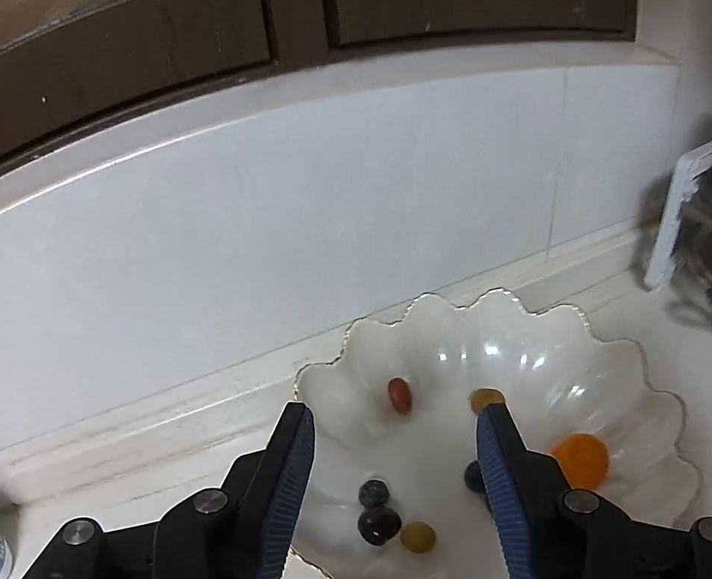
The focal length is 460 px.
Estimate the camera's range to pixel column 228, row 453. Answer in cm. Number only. 36.5
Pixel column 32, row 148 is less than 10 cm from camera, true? no
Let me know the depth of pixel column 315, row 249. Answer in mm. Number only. 330
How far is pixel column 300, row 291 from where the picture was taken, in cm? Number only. 34.5
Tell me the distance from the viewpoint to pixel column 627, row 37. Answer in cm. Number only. 39.5
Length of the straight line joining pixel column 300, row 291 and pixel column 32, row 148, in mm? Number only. 235
